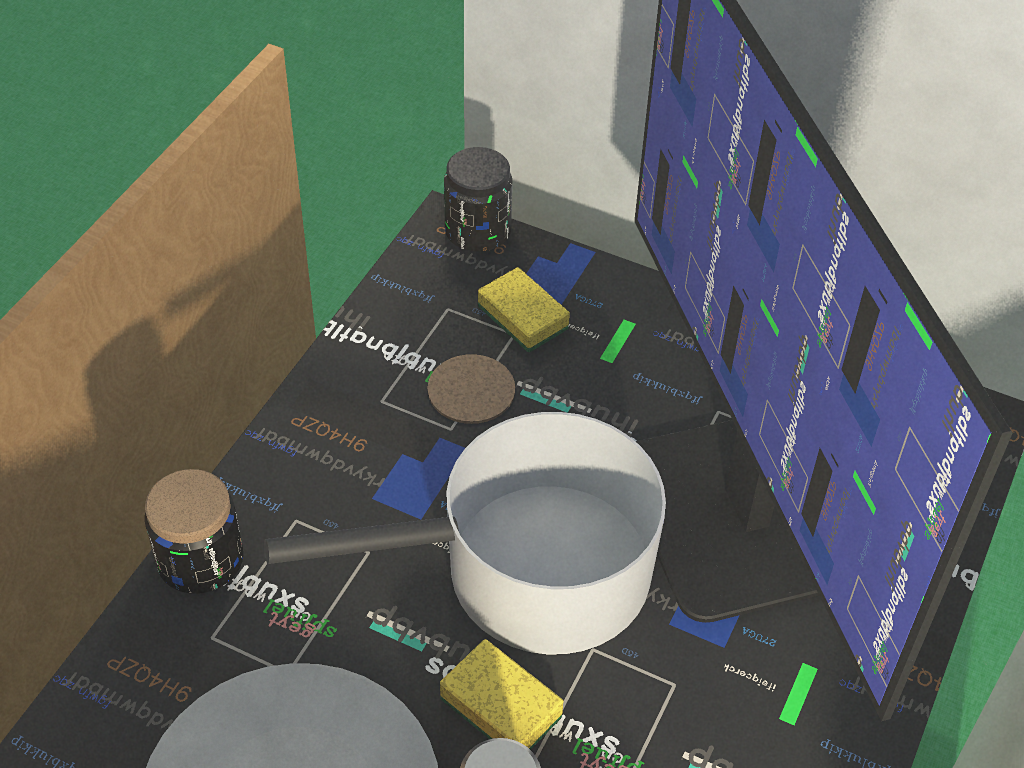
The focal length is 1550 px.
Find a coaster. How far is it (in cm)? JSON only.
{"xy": [471, 389], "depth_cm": 164.2}
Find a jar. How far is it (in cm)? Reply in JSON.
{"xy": [193, 531], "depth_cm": 140.4}
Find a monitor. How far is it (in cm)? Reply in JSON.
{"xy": [800, 365], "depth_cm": 127.2}
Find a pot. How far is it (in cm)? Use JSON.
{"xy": [535, 531], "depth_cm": 152.6}
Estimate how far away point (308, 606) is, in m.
1.469
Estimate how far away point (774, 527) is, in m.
1.527
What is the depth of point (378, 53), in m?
3.410
